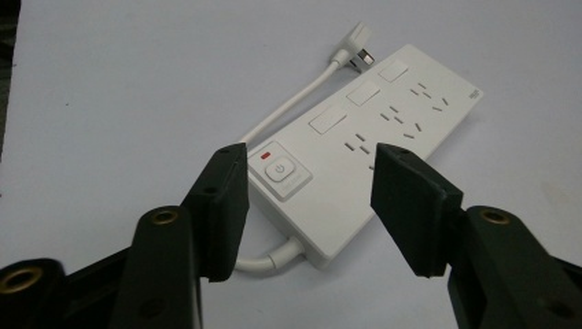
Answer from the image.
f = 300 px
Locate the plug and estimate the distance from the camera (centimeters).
357,56, 28.5 cm

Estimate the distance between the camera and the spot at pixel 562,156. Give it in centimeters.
26.6 cm

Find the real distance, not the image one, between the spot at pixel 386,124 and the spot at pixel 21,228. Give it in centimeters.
25.3 cm

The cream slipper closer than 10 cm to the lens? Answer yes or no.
There isn't a cream slipper in this view.

